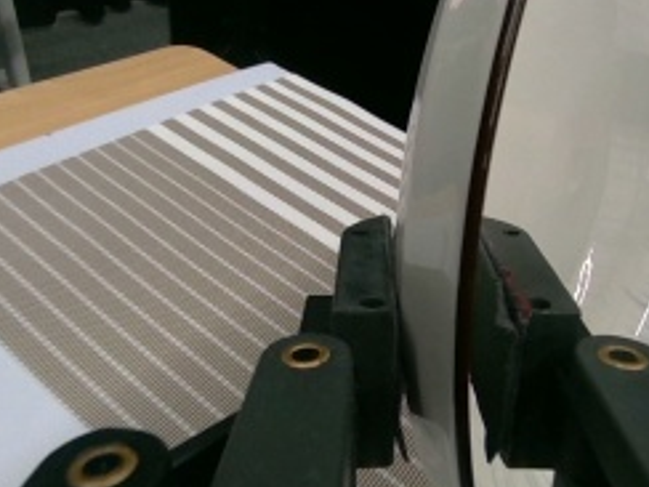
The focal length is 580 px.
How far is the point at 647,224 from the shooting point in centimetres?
18.9

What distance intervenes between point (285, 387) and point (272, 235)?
0.870 ft

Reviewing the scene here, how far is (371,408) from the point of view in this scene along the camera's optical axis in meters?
0.079

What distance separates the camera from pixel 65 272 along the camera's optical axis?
0.292 m

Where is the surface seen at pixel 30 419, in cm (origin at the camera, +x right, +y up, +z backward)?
(-11.4, -6.8, -23.5)

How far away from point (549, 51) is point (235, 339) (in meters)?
0.192

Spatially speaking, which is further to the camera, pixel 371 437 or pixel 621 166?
pixel 621 166

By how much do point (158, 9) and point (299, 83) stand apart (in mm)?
1986

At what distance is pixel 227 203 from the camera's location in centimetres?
34.6

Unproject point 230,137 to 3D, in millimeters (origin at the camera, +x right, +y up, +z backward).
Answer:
(-63, 72, -399)

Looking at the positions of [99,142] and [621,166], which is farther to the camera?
[99,142]

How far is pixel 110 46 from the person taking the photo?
1.934 m

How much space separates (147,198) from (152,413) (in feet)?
0.461

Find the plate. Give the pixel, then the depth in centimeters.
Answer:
(607, 121), 17.0 centimeters

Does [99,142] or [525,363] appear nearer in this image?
[525,363]

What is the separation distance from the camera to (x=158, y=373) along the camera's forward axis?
0.256 m

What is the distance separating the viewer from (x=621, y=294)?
18.9 centimetres

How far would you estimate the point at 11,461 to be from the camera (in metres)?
0.222
